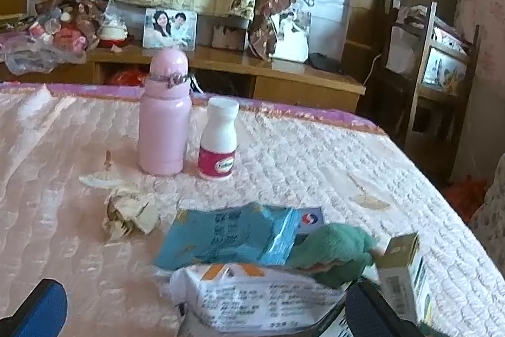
- If someone named the wrong side of the pink flask for the white wrapper from the camera's view, which side would the error say: right or left?
- Left.
- After the wrist spins the camera half a turn around its viewing axis, where would the white wrapper be relative to the crumpled paper ball: left or right?
- Left.
- If the two were slid sideways, each keeping its distance from the camera, until they overlapped in the picture, which of the pink flask or the white wrapper would be on top?
- The white wrapper.
- In a selfie-style mirrored version of this photo, is the crumpled paper ball on the right side?
- Yes.
- Taking max over x of the image's centre point and the pink flask, which would be picked, the centre or the object?
- The centre.
- If each half of the frame held a separate inventory, which half's inventory, right or left, would contain the green cloth near [336, 252]?
- Right.
